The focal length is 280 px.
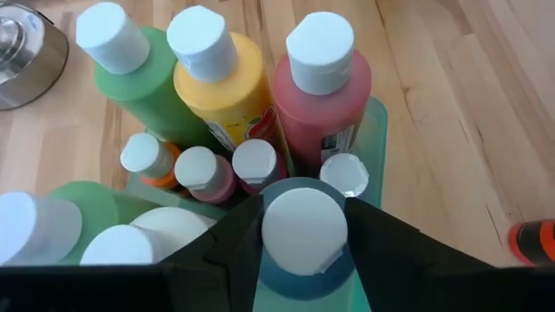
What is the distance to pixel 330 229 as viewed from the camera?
3.32 inches

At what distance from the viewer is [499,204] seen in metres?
0.232

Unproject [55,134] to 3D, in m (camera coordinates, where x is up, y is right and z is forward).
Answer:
(0.027, -0.255, 0.315)

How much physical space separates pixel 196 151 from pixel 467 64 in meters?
0.276

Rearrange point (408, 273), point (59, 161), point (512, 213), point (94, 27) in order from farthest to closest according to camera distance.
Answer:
point (59, 161)
point (512, 213)
point (94, 27)
point (408, 273)

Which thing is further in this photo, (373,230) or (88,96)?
(88,96)

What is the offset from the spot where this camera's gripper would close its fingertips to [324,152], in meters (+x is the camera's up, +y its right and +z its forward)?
(0.022, 0.016, 0.053)

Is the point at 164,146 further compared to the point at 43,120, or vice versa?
the point at 43,120

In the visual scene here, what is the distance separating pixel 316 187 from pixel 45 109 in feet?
1.233

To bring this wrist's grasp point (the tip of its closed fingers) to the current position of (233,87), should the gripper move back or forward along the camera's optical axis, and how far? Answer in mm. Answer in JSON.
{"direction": "forward", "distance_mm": 28}

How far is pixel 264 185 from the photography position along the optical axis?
16.7cm

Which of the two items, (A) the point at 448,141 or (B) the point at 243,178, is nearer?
(B) the point at 243,178

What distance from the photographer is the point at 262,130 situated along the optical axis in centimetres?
17.2

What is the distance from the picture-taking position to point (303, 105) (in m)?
0.130

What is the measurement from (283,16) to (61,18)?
304 millimetres

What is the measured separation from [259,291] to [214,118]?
159 millimetres

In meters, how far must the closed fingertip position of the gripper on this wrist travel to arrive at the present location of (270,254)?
0.030

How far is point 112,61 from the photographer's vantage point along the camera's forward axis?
132 mm

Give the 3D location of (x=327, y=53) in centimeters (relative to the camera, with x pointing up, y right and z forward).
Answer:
(4.0, 1.8, 10.7)

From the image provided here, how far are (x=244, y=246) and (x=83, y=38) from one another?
122mm

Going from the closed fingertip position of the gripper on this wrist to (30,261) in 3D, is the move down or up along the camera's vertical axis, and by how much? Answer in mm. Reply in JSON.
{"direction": "down", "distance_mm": 18}

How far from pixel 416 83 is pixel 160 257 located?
0.909 ft

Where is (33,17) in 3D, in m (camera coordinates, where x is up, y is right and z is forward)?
(0.167, -0.292, 0.329)

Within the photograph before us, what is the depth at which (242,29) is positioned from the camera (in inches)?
12.99

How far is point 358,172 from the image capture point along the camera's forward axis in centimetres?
15.2

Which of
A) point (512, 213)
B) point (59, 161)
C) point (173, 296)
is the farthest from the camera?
point (59, 161)

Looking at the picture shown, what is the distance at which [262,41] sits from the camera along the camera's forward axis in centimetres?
32.0
